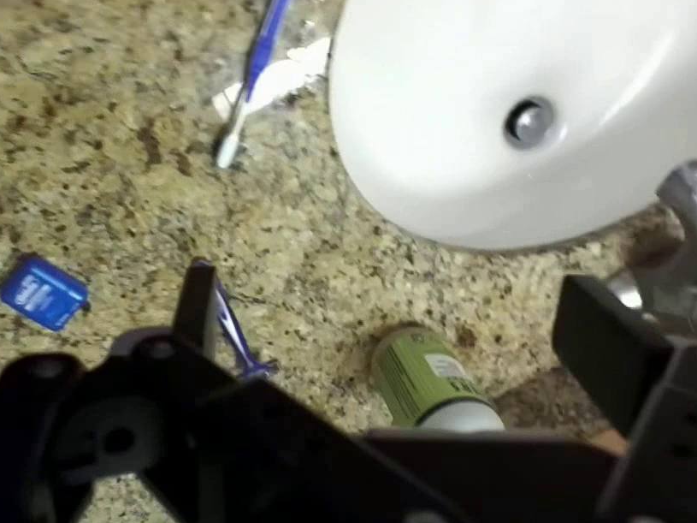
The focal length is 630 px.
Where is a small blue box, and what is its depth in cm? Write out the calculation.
Location: (44, 293)
Edges: (10, 273), (76, 313)
Size in pixels = sqrt((76 - 10)**2 + (313 - 273)**2) = 77 px
Physical size ~ 5.4 cm
Depth = focal length * physical size / size in pixels = 630 * 5.4 / 77 = 44.2 cm
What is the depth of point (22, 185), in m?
0.43
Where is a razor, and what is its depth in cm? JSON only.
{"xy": [231, 325], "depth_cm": 50.3}
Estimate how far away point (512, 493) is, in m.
0.09
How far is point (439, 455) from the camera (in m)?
0.09
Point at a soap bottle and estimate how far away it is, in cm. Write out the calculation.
Location: (422, 376)
Edges: (391, 420), (463, 367)
Size in pixels = sqrt((463 - 391)**2 + (420 - 367)**2) = 89 px
Physical size ~ 6.9 cm
Depth = focal length * physical size / size in pixels = 630 * 6.9 / 89 = 48.8 cm
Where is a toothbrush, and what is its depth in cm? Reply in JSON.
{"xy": [277, 16], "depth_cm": 41.1}
